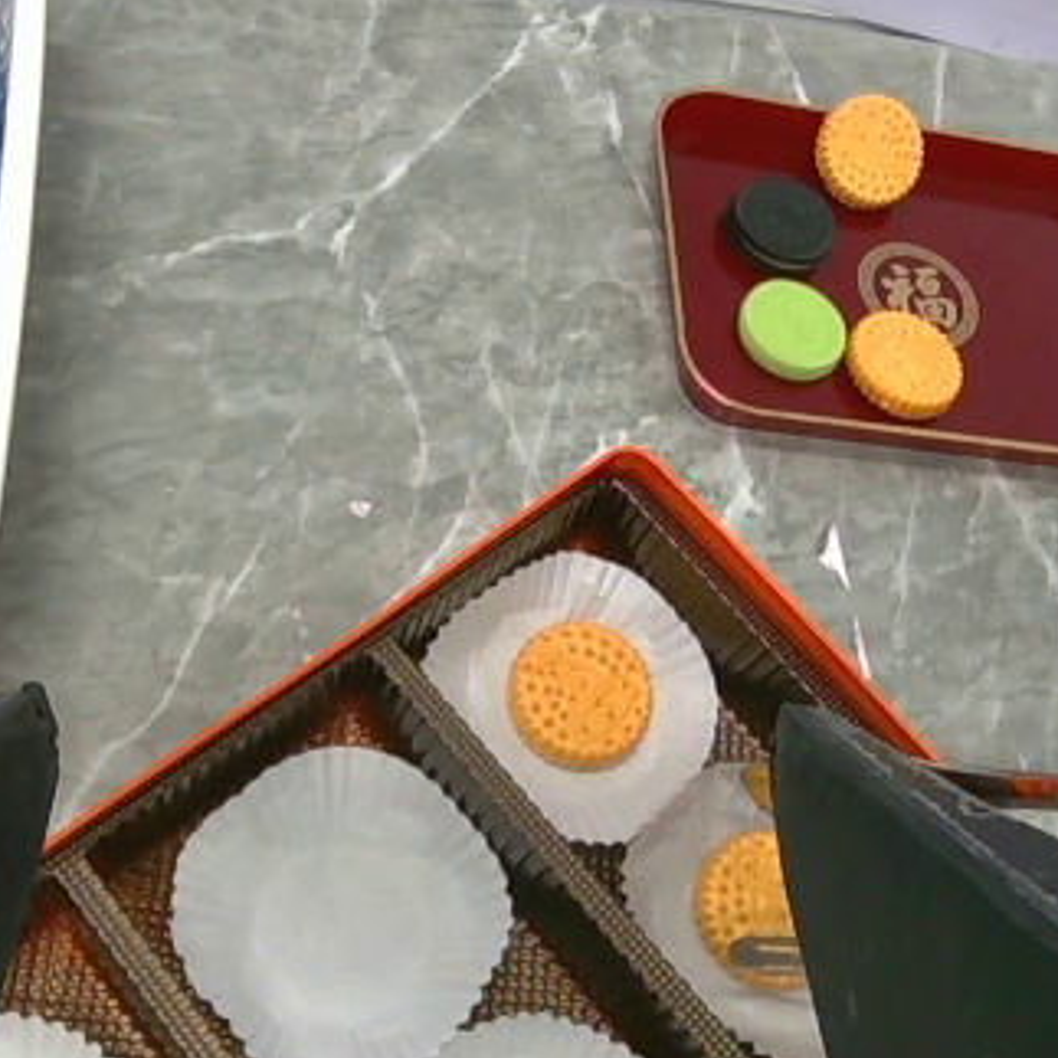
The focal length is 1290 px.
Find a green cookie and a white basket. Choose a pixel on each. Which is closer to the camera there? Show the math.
Green cookie: at (794, 329), depth ~ 50.5 cm
White basket: at (4, 276), depth ~ 35.1 cm
Depths: 35.1 < 50.5
Closer: white basket
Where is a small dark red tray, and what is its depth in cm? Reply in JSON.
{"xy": [1036, 306], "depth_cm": 55.6}
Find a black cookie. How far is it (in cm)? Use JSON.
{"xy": [784, 224], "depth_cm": 52.9}
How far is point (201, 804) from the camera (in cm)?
36.9
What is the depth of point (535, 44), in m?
0.566
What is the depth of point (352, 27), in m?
0.546
